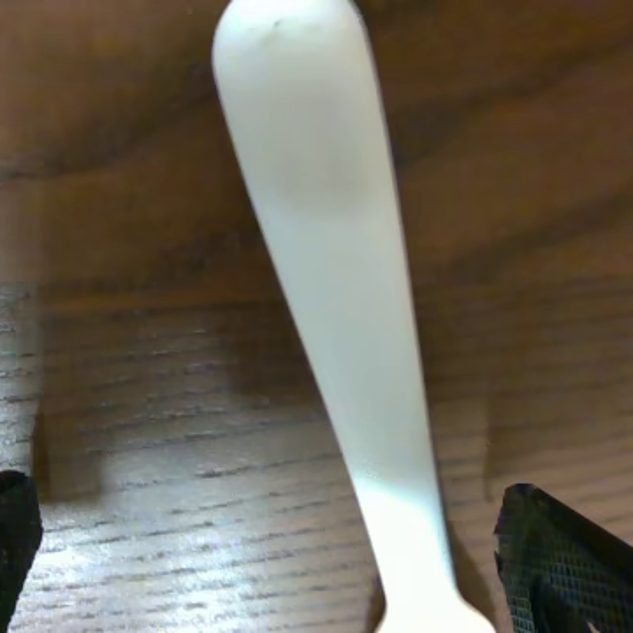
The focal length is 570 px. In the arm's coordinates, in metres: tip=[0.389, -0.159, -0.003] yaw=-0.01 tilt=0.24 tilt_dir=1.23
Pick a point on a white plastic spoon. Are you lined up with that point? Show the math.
White plastic spoon: at (294, 67)
Going straight down, the gripper lands at: (259, 496)
Gap right in the image ≈ 0.005 m
Gap up in the image ≈ 0.072 m
Image right, in the arm's axes = (cos(yaw), sin(yaw)) = (cos(-0.01), sin(-0.01)) = (1.000, -0.010)
Image up, in the arm's axes = (-sin(yaw), cos(yaw)) = (0.010, 1.000)
Move = gap right · image right + gap up · image up = 0.005 · (1.000, -0.010) + 0.072 · (0.010, 1.000) = (0.006, 0.072) m
Target = tip + move = (0.389, -0.159) + (0.006, 0.072) = (0.395, -0.087) m
Distance to move = √(0.006² + 0.072²) = 0.072 m
Lined up (within 0.02 m)? 0.072 ≥ 0.02, so no
